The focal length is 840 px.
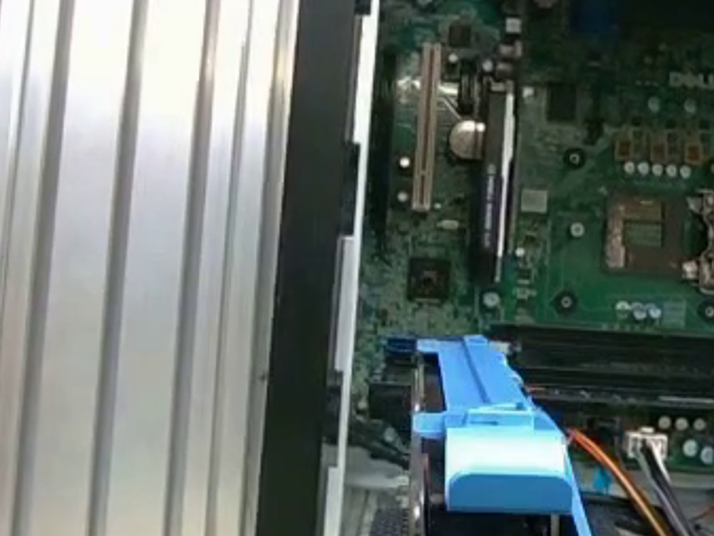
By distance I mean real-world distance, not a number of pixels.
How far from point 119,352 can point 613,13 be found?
1.014 ft

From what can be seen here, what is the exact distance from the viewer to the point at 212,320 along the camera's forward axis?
0.456 meters

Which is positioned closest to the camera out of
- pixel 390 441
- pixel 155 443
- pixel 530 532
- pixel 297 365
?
pixel 530 532

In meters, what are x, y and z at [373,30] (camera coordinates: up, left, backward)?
(0.081, -0.006, -0.284)

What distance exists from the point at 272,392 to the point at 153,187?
21.9cm

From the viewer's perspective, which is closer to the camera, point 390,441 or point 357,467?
point 390,441

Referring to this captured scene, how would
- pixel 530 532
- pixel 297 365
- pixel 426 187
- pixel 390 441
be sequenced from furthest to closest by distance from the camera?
1. pixel 426 187
2. pixel 390 441
3. pixel 297 365
4. pixel 530 532

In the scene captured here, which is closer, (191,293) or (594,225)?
(594,225)

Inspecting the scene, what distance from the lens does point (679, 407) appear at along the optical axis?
0.412 metres

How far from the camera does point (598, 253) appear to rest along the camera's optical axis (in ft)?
1.396

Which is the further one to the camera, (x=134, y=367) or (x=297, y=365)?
(x=134, y=367)

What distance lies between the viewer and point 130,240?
460 mm

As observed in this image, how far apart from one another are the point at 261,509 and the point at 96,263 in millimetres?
229

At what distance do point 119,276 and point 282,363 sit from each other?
0.213 m

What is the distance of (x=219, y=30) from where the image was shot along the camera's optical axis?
462 mm

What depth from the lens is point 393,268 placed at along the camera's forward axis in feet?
1.415

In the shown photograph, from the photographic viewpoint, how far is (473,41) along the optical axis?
433mm

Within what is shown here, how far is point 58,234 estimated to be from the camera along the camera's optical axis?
46.3 cm

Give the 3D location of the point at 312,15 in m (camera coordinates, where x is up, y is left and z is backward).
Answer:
(0.084, 0.015, -0.279)

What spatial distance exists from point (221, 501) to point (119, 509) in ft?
0.174

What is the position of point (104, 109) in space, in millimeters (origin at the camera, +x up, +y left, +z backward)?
(86, 135, -463)

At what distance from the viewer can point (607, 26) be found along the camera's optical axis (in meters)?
0.421

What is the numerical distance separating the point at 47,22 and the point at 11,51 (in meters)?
0.025
